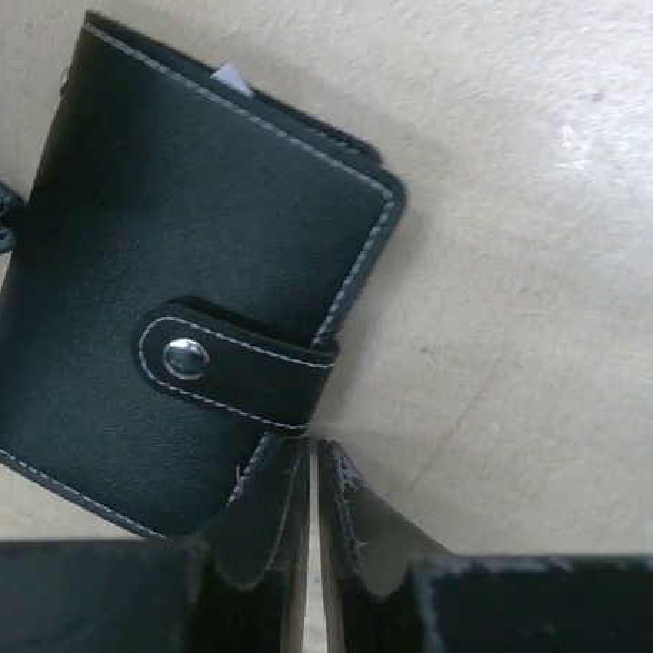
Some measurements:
Determine if the end effector, advanced 1 centimeter along its pointing direction, would still be short of the black card holder at x=215, y=207. True or false? true
To center the gripper on the black card holder at x=215, y=207, go left or right? left
